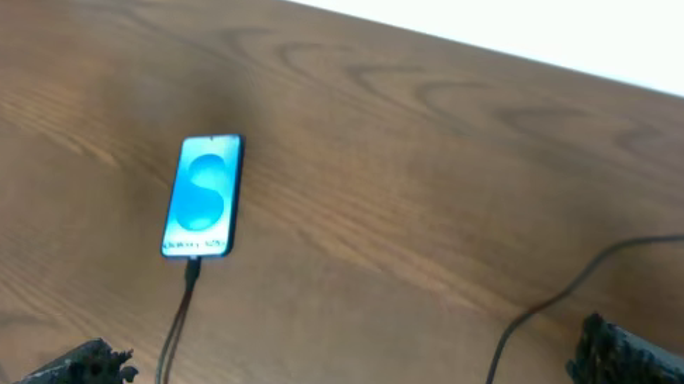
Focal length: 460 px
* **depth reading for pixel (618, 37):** 53 centimetres.
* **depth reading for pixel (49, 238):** 51 centimetres.
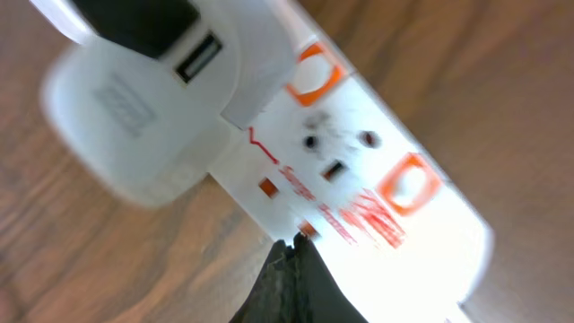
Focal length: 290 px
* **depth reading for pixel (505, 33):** 12 centimetres.
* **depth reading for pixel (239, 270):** 14 centimetres.
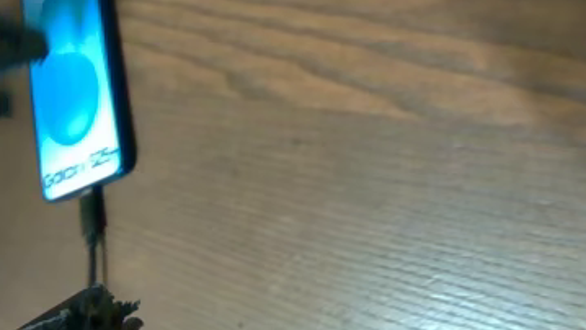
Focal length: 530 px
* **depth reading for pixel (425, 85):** 21 centimetres.
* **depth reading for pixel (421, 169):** 21 centimetres.
